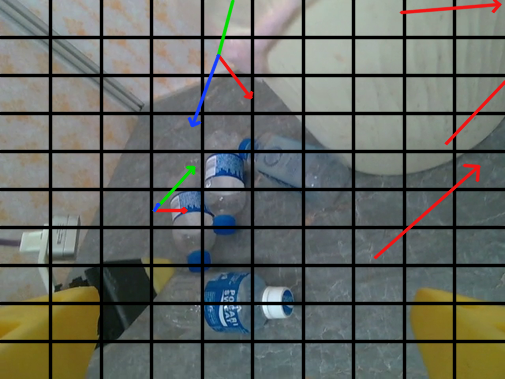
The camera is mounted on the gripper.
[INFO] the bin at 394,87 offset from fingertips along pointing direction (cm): 16.3
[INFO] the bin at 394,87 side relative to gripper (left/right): right
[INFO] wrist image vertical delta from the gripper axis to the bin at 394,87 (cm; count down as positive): -4.0
